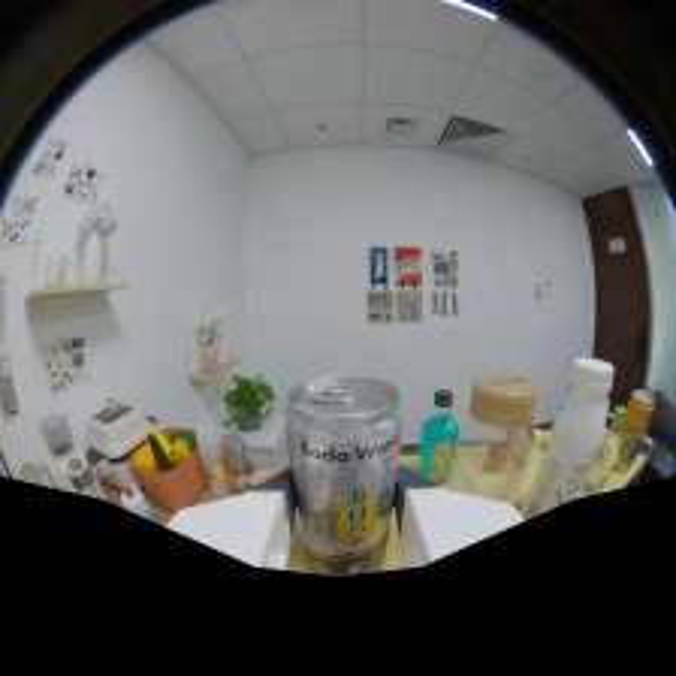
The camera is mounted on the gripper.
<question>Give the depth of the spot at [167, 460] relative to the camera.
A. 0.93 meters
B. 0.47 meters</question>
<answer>B</answer>
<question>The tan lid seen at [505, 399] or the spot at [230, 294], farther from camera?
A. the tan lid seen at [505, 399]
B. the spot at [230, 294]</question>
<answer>B</answer>
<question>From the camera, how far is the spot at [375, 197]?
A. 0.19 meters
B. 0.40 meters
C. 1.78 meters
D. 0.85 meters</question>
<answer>C</answer>
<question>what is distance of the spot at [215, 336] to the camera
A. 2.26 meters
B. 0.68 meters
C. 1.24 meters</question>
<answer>C</answer>
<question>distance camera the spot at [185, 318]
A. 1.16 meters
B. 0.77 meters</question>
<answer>A</answer>
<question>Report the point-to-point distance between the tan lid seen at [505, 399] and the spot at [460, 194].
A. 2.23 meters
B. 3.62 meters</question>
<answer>A</answer>
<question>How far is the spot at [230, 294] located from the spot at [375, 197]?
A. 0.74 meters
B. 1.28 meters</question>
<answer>B</answer>
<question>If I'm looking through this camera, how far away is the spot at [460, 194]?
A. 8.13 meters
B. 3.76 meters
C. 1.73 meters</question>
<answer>C</answer>
